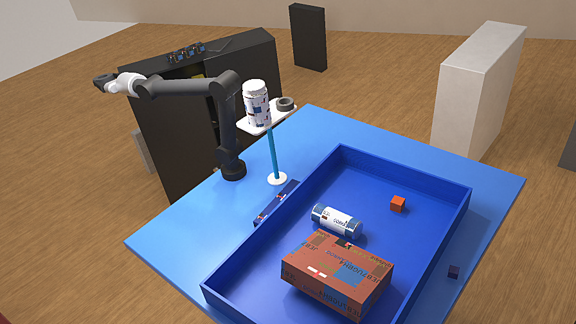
### Could you tell me how far apart the can at pixel (337,221) and the box at pixel (337,274) really are? [cm] A rough figure will do. Number only.
19

### Could you tell me how far apart the jar at pixel (256,103) and pixel (140,140) really are? [cm] A rough figure will do. Number only.
183

### Could you tell me how far apart the block at pixel (453,272) and pixel (332,144) really are? [cm] A rough figure will do. Number only.
59

### Could you tell me how far apart pixel (330,281) and pixel (350,172) really are? [cm] A rough figure will do. Number only.
46

### Could you tell me how far apart pixel (353,267) and pixel (420,202) really are? [cm] A rough figure will do. Number only.
34

### Which is the closer of the two, the box at pixel (337,274) or the can at pixel (337,221)?
box

